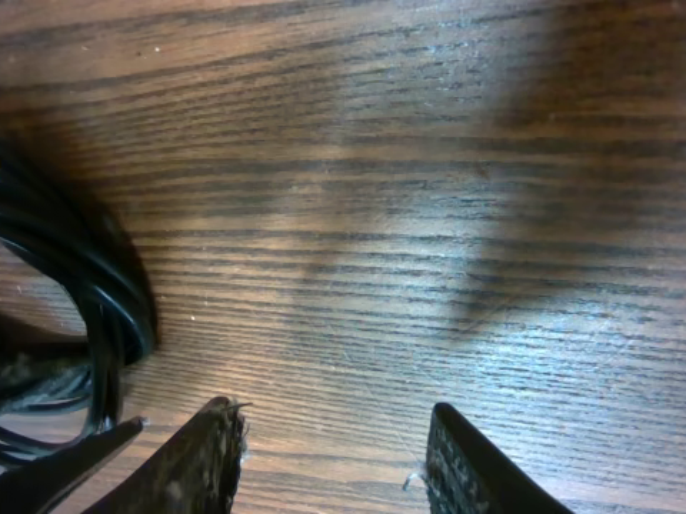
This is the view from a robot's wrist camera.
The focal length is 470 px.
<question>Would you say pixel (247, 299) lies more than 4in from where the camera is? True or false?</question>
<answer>true</answer>
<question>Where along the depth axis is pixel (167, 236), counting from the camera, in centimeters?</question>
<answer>Depth: 11.8cm.</answer>
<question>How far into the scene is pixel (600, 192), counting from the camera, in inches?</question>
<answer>It's 3.1in away.</answer>
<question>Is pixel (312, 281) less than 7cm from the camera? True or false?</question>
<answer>false</answer>
